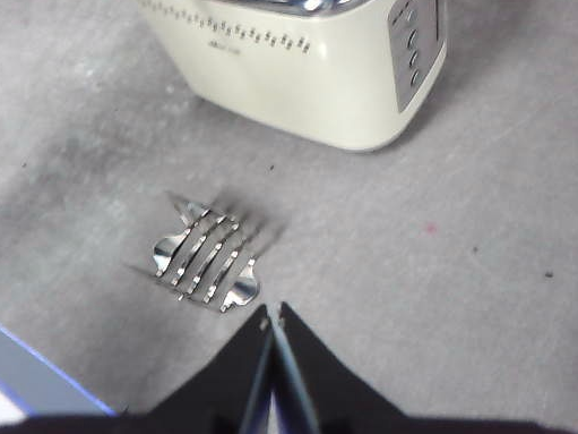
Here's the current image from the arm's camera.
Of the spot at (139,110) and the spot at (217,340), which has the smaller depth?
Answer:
Closer: the spot at (217,340)
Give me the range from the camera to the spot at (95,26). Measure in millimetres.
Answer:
Looks like 640 millimeters.
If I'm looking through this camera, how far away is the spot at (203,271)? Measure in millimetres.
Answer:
It's 453 millimeters away.
